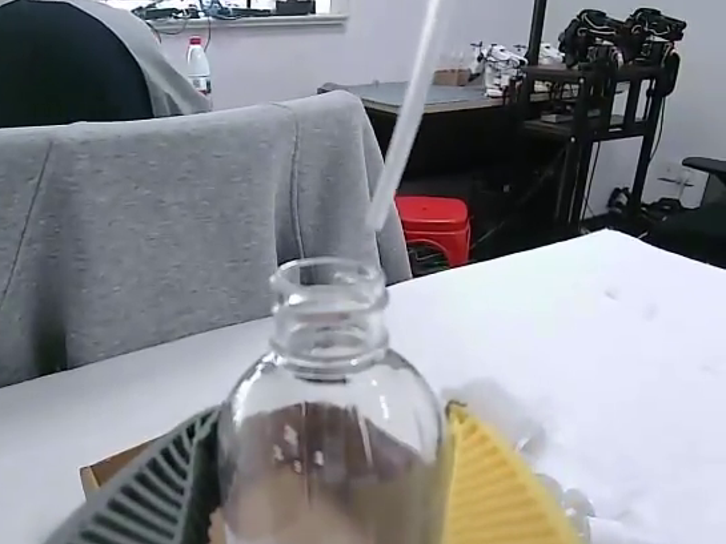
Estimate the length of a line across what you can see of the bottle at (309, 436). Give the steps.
Real size ≈ 4.2 cm
Edge pixels: (219, 436), (442, 436)
Apparent size = 442 - 219 = 223 px
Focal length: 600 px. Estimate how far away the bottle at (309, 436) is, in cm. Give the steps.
Depth = focal length * real size / apparent size = 600 * 4.2 / 223 = 11.3 cm
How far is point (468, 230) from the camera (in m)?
1.76
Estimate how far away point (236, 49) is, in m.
1.96
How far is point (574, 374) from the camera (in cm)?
47.3
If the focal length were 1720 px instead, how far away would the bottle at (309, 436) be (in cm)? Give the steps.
Depth = focal length * real size / apparent size = 1720 * 4.2 / 223 = 32.4 cm
